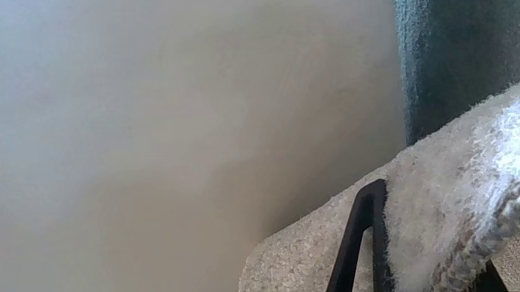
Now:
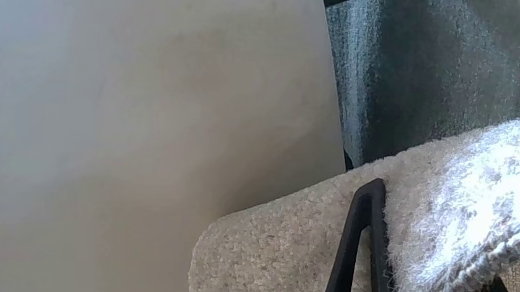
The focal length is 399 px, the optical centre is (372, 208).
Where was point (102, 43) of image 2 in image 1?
[104, 9]
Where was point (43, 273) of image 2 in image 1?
[77, 252]
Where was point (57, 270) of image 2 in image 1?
[90, 250]
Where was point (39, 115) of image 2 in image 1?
[51, 89]
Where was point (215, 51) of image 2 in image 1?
[220, 11]
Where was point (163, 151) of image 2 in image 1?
[179, 123]
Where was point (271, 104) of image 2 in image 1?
[284, 67]
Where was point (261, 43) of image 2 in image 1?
[267, 0]
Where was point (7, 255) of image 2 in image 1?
[40, 235]
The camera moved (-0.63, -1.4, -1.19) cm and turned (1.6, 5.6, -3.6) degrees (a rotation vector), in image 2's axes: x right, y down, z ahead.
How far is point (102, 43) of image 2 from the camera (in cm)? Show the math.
Match in image 1: (104, 9)
Lens distortion: small
With the camera's turn undone = (104, 9) rotated by (-1.6, -5.6, 3.6) degrees = (62, -10)
Shift in y = -10 - 43 = -53 px
Pixels from centre = -10 - 208 = -218 px
Depth = (focal length * move down - pixels from centre * move ahead) / shift = (399 * (-1.4) - (-218) * (-1.19)) / (-53) = (-558.6 - 259.42) / (-53) = -818.02 / (-53) = 15.4 cm
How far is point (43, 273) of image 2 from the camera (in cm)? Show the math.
Match in image 1: (77, 252)
Lens distortion: small
With the camera's turn undone = (77, 252) rotated by (-1.6, -5.6, 3.6) degrees = (8, 246)
Shift in x = 8 - 43 = -35 px
Pixels from centre = 8 - 372 = -364 px
Depth = (focal length * move right - pixels from centre * move ahead) / shift = (399 * (-0.63) - (-364) * (-1.19)) / (-35) = (-251.37 - 433.16) / (-35) = -684.53 / (-35) = 19.6 cm
